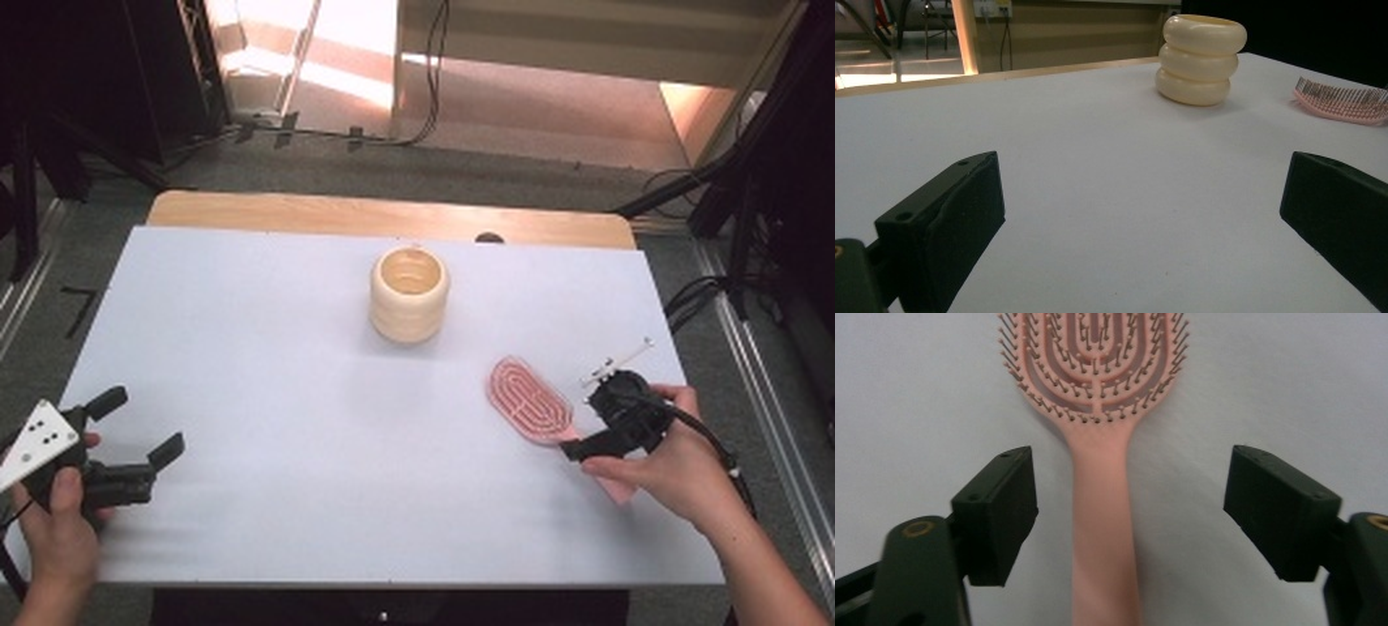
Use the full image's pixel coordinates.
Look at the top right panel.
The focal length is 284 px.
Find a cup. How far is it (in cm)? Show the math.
Location: (1204, 60)
Edge pixels: (1159, 53), (1237, 67)
Size in pixels = √((1237 − 1159)² + (67 − 53)²) = 79 px
Real size ≈ 10.1 cm
Distance from the camera = focal length × real size ÷ size in pixels = 284 × 10.1 ÷ 79 = 36.3 cm
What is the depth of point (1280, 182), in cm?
24.7
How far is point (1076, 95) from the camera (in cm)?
37.8
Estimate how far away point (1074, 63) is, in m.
1.72
